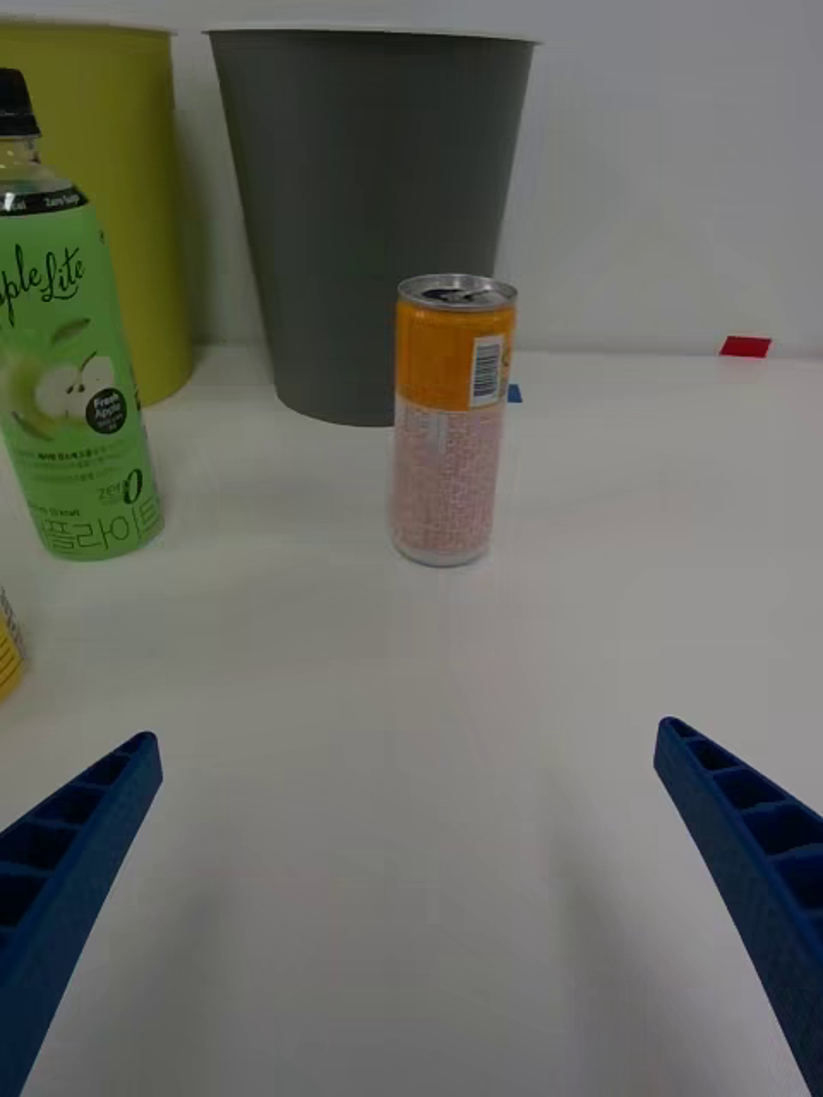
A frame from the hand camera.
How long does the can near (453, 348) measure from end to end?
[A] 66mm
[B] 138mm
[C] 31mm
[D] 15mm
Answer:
[B]
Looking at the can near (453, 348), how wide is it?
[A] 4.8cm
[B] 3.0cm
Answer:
[A]
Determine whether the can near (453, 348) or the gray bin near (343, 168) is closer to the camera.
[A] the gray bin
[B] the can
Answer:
[B]
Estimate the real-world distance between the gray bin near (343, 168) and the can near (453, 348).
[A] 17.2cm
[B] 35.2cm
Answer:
[A]
